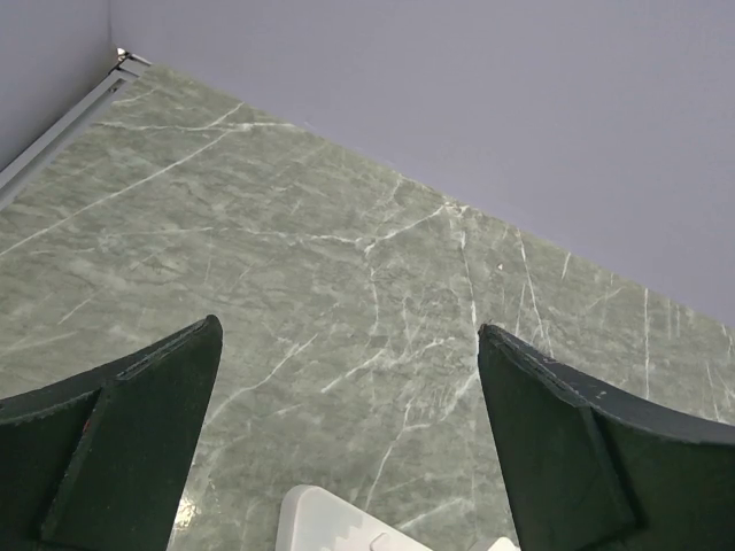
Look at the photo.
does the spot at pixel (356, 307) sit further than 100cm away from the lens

No.

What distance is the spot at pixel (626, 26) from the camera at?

44.3cm.

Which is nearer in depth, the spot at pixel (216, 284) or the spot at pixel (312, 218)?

The spot at pixel (216, 284).

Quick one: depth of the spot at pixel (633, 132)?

52.4cm.

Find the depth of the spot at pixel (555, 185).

59.6cm.

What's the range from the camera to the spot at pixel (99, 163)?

44.3cm.

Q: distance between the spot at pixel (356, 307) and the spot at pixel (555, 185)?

33.0cm.

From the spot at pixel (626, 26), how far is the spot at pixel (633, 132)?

12.6cm.

